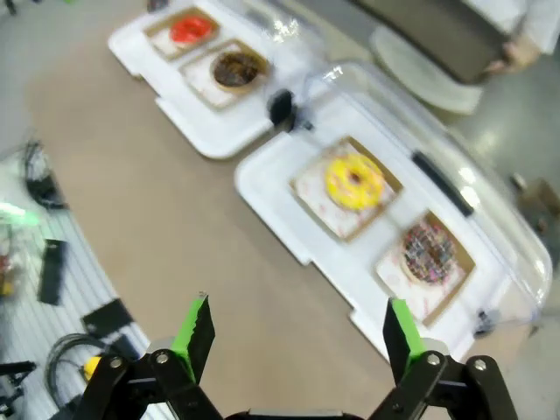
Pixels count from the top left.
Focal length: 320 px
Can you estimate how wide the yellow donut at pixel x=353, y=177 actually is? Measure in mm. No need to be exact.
~91 mm
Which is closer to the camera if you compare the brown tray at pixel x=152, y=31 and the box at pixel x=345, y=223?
The box
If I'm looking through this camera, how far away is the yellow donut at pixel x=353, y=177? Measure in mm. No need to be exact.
~488 mm
